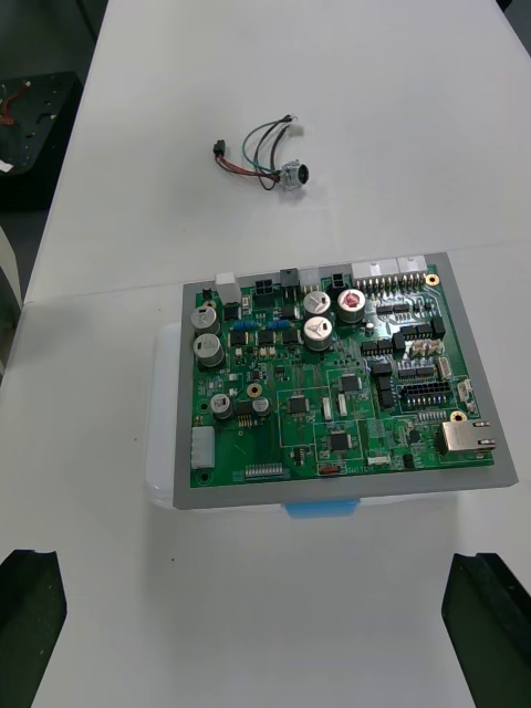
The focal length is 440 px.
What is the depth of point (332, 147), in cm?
59.6
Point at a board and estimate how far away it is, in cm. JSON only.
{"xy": [337, 409], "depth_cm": 26.2}
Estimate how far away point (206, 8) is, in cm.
84.8
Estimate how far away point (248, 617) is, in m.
0.343
